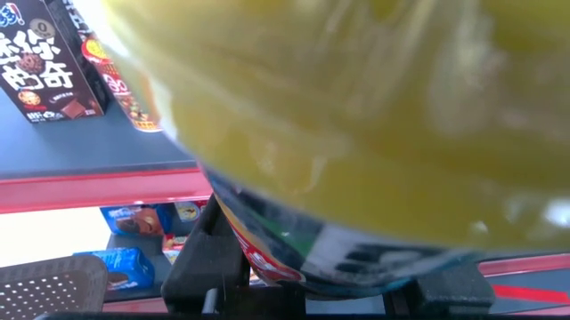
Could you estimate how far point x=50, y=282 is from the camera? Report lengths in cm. 30.9 cm
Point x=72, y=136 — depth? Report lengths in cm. 35.7 cm
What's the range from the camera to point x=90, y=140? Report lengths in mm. 352 mm
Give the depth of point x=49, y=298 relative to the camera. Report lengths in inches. 12.5 in
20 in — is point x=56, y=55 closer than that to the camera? Yep
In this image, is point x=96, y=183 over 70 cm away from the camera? Nope
